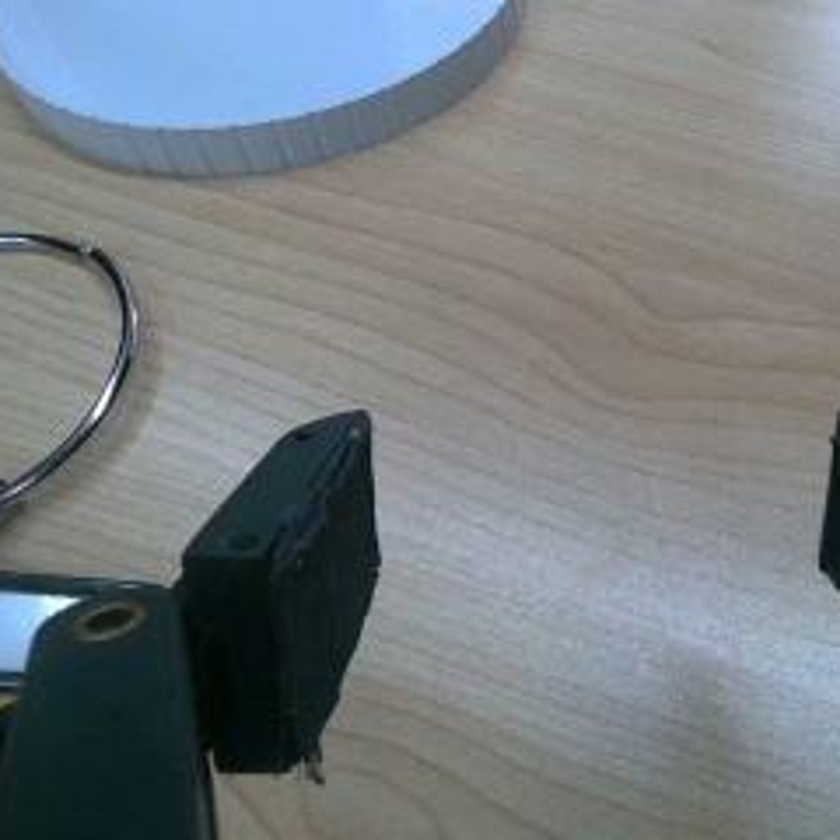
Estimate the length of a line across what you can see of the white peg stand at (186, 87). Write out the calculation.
True size ~ 12.8 cm
Endpoints: (15, 87), (474, 87)
Size in the image = 474 - 15 = 459 px
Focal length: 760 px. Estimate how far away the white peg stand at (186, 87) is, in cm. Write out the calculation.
Depth = focal length * true size / size in the image = 760 * 12.8 / 459 = 21.2 cm
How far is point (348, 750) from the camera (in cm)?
13.1
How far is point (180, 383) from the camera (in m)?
0.173
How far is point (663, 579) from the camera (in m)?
0.147
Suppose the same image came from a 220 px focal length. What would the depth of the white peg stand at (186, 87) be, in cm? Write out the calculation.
Depth = focal length * true size / size in the image = 220 * 12.8 / 459 = 6.1 cm
